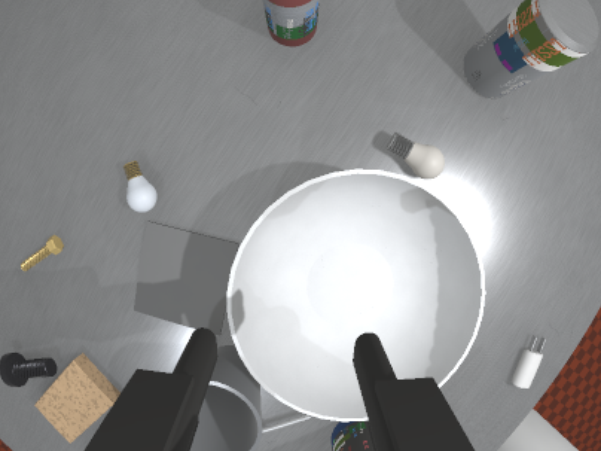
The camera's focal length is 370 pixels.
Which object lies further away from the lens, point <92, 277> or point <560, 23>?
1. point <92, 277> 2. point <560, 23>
1.
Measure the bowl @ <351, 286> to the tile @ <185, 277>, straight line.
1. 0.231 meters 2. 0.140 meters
2.
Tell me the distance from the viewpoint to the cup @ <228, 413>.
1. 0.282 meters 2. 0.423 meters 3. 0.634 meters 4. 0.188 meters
1.
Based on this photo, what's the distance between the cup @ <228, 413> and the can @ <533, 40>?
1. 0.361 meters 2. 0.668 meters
1.
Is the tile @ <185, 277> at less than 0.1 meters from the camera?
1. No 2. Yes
1.
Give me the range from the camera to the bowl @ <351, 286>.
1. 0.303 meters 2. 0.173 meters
1.
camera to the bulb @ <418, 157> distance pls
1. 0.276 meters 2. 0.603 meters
1.
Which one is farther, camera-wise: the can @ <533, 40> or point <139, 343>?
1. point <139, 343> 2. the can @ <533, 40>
1.
